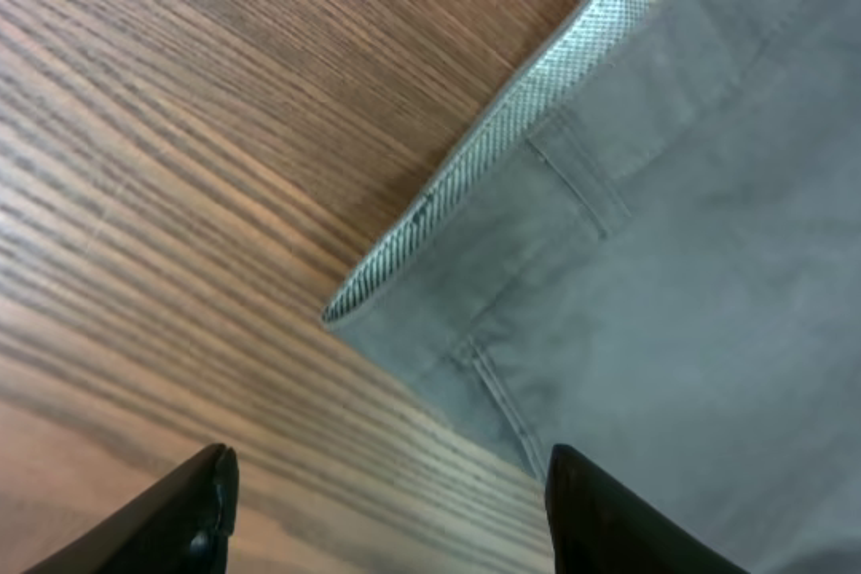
Question: Is the grey cloth seen at <636, 310> located at the right of the gripper, in this picture? (Y/N)
Answer: Y

Question: how far away is the grey cloth seen at <636, 310> from the camera in this shot
Answer: 20.5 cm

